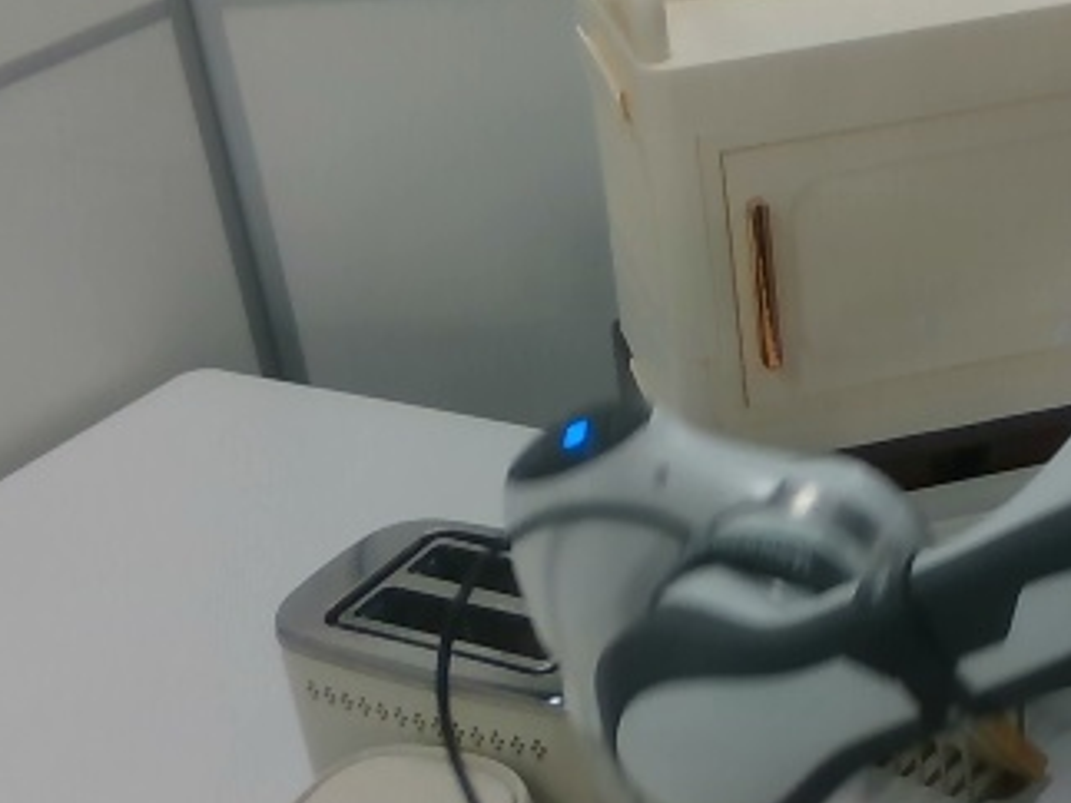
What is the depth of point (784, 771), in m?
0.74
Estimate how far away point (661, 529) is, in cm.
82.5
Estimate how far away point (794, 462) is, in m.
0.82
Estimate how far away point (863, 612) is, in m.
0.70
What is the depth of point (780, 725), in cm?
72.5
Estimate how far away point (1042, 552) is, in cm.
66.8
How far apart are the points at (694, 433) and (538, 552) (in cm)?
8.1
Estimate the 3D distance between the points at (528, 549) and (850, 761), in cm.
18.2
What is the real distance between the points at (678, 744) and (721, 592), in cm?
6.0
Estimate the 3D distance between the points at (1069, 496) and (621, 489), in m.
0.21
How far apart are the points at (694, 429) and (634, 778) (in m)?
0.15
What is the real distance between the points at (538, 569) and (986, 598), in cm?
22.9
